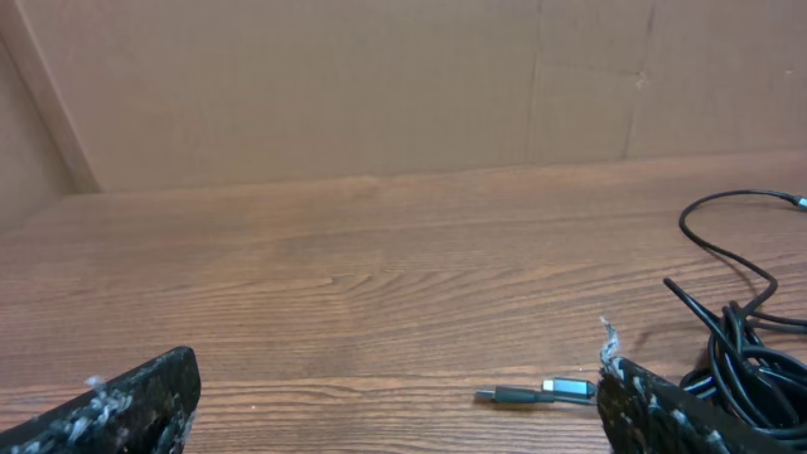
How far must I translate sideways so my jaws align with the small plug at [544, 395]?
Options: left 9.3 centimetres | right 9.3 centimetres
right 9.3 centimetres
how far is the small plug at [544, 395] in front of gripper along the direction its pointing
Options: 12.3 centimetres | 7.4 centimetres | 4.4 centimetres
12.3 centimetres
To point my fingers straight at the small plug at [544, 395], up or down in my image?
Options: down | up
down
